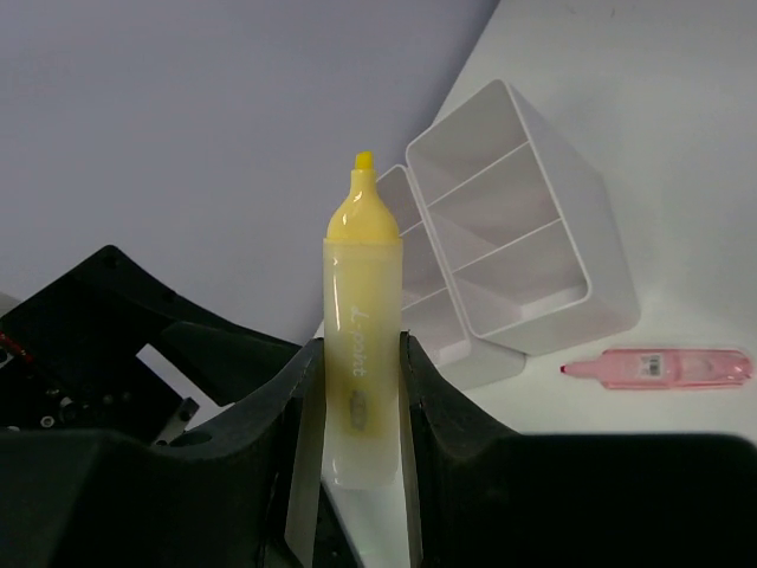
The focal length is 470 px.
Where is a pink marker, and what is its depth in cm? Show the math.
Pixel: (640, 369)
Opposite edges: (656, 349), (656, 388)
Apparent size = 388 - 349 = 39 px
Actual size ≈ 2.4 cm
Distance = focal length · actual size / apparent size = 470 · 2.4 / 39 = 28.9 cm
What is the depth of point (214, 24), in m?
0.47
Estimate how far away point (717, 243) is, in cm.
29.7
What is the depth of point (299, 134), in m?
0.55
